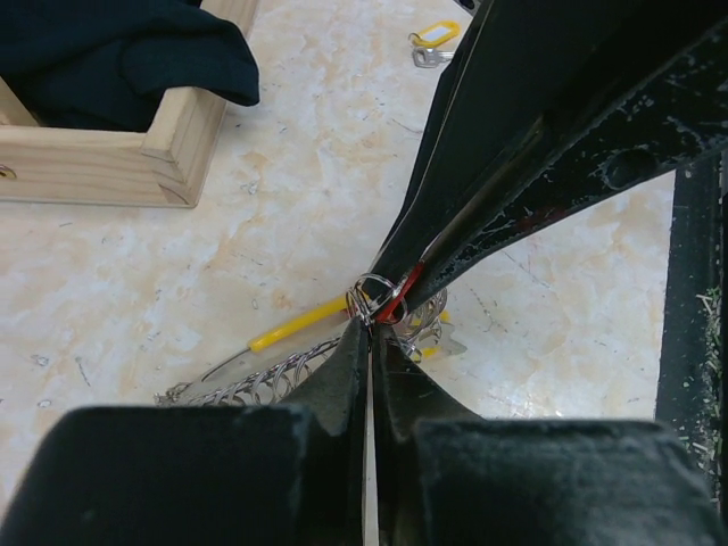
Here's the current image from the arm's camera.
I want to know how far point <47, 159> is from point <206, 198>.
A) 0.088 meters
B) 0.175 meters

A

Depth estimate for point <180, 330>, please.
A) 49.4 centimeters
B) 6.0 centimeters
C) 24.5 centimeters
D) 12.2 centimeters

C

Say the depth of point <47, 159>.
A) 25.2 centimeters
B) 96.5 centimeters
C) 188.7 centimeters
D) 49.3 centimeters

A

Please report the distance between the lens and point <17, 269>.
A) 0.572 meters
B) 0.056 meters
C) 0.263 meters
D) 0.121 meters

C

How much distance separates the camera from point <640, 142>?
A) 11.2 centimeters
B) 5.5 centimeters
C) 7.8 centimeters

C

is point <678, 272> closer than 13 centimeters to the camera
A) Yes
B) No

B

